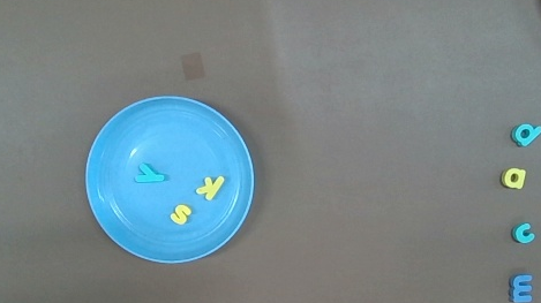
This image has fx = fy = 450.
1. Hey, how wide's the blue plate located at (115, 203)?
Best guess: 19.9 centimeters.
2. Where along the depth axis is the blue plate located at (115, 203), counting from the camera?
I'd estimate 54.4 centimeters.
